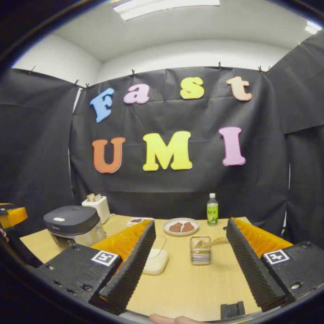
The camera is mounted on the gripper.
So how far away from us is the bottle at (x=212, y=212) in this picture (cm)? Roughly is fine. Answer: Looks like 71 centimeters.
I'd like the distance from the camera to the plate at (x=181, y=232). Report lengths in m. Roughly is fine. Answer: I'd say 0.65 meters.
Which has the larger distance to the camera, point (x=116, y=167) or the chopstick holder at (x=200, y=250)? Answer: Looks like point (x=116, y=167).
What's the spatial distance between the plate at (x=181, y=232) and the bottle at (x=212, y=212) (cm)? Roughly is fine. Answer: About 21 centimeters, straight-line.
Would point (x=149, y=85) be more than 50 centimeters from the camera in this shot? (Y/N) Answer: Y
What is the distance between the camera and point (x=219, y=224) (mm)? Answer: 701 millimeters, roughly.
